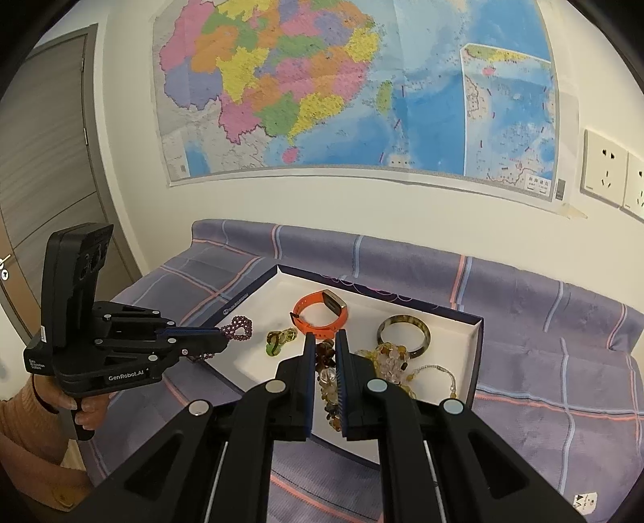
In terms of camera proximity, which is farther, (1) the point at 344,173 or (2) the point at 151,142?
(2) the point at 151,142

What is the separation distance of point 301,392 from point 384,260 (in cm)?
31.4

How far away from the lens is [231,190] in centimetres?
49.8

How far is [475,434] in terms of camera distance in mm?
49

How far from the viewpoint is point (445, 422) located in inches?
2.22

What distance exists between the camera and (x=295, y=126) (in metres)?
0.343

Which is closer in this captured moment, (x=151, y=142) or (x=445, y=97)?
(x=445, y=97)

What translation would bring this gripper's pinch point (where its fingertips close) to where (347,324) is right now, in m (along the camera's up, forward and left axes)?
(-0.020, 0.163, -0.027)

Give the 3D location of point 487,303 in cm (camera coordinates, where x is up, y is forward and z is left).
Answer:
(-3.8, 30.3, -23.9)

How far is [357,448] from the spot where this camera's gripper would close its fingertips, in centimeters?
11.9

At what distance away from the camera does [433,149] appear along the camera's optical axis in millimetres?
265

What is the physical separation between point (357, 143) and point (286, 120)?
13.2cm

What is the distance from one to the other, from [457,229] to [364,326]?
0.190 m

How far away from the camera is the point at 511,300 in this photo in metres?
0.279

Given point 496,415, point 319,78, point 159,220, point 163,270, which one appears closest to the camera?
point 496,415

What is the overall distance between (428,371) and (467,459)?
203 millimetres

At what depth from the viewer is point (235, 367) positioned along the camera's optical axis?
0.255 meters

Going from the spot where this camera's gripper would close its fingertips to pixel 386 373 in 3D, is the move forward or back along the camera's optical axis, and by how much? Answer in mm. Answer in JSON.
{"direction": "forward", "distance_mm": 81}

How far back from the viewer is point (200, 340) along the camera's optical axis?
0.178m

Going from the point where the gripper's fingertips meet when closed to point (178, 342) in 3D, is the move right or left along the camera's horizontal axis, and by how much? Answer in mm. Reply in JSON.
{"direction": "left", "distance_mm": 112}

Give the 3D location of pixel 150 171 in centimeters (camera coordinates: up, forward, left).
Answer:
(38.3, 66.0, 61.8)

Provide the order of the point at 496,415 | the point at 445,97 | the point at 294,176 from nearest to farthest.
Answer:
the point at 496,415
the point at 445,97
the point at 294,176

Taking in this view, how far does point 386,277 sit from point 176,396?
13.23 inches

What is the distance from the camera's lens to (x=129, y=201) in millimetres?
917

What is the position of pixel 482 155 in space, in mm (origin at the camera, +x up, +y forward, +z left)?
(154, 234, -200)

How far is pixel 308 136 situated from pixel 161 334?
34.2 centimetres
